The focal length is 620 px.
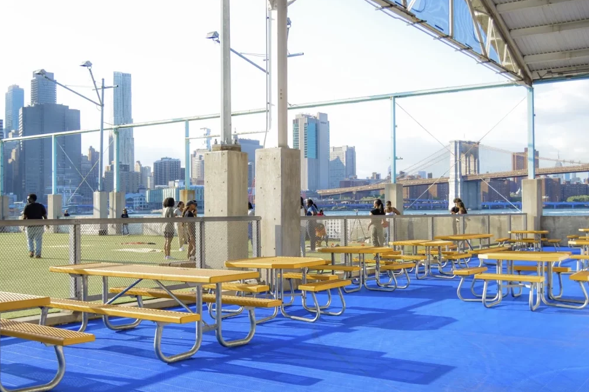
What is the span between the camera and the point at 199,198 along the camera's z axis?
4190cm

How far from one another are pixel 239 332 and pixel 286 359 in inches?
56.8

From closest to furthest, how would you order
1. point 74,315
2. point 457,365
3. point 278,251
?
point 457,365 → point 74,315 → point 278,251

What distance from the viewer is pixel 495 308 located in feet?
29.2

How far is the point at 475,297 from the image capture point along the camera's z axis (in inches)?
398

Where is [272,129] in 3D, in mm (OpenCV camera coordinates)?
(-373, -1129, 10454)

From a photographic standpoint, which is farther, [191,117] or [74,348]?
[191,117]

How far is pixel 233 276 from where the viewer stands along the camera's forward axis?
578 centimetres

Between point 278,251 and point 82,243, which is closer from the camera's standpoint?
point 82,243

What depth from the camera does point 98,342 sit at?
6520 mm

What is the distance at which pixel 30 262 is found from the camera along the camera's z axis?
8613 millimetres

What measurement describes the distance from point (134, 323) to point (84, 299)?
0.68 m

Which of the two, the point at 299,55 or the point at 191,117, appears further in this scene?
the point at 191,117

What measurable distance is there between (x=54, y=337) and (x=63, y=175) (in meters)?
50.5

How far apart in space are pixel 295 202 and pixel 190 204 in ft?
14.3

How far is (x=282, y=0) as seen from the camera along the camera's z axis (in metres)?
10.4

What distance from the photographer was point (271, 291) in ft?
32.2

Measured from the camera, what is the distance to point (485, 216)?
756 inches

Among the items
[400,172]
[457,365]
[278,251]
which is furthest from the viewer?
[400,172]

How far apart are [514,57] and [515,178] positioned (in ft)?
41.2

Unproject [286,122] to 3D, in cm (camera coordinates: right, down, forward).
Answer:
(-13, -123, 1041)

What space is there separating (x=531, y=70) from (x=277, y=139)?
44.7 ft

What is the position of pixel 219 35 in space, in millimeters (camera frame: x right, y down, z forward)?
(-1233, -2646, 10165)
